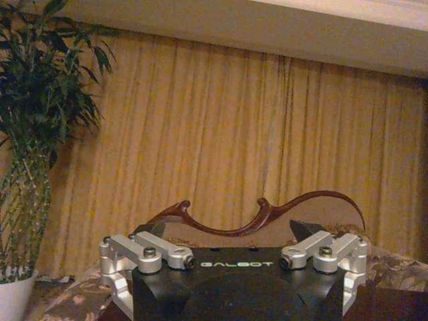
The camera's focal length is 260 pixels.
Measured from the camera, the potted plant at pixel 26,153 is 1.61m away.
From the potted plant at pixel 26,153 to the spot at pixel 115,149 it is 0.78m.
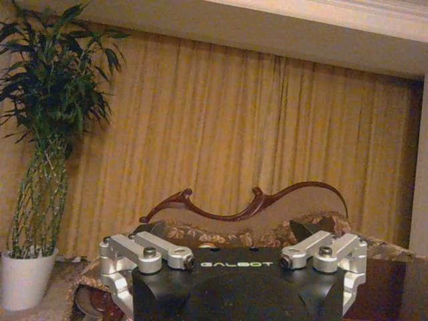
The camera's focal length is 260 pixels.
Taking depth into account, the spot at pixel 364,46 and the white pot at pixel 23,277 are 3.10m apart.
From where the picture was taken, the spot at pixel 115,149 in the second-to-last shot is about 2.33m away.
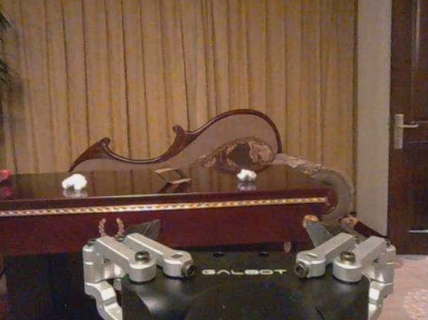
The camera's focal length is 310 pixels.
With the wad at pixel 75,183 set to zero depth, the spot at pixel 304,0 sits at 1.96m.
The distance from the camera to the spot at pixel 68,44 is 2.75m.
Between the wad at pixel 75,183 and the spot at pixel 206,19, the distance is 2.38m.
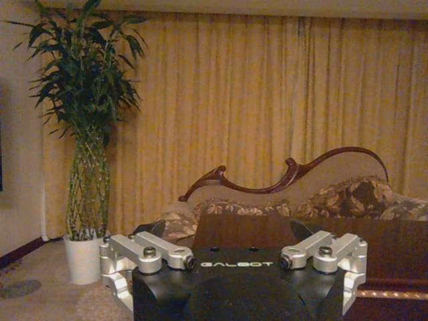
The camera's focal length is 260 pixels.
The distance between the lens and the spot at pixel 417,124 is 2.63m.
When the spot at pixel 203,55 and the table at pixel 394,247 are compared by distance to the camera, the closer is the table at pixel 394,247.
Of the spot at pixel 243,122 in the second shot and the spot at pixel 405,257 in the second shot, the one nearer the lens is the spot at pixel 405,257 in the second shot.
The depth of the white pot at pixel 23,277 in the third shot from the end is 1.70m.
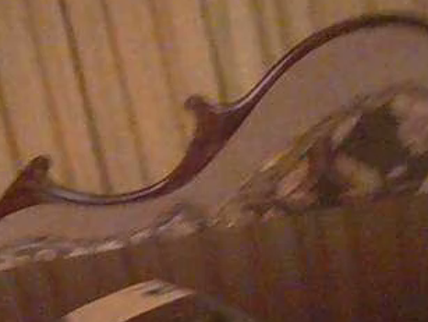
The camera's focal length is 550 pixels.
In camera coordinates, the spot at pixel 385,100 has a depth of 1.47m.
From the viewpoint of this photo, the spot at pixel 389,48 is 1.68m away.
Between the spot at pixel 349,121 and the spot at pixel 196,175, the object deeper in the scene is the spot at pixel 196,175.
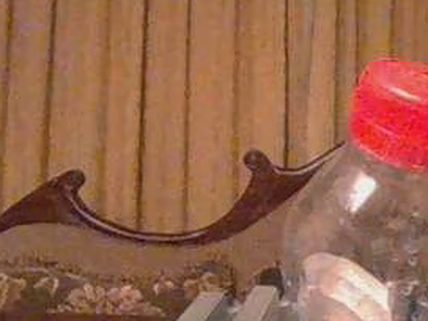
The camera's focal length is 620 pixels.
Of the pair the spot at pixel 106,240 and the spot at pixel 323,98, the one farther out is the spot at pixel 323,98.
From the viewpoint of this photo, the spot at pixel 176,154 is 2.44m away.
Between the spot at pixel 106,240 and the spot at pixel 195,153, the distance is 0.63m.
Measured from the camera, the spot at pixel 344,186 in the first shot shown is 2.53m away.
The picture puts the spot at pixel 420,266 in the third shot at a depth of 1.98m.
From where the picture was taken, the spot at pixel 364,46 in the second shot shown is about 2.22m away.
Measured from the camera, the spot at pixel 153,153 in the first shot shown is 2.36m away.
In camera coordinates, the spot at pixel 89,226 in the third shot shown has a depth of 0.81m.
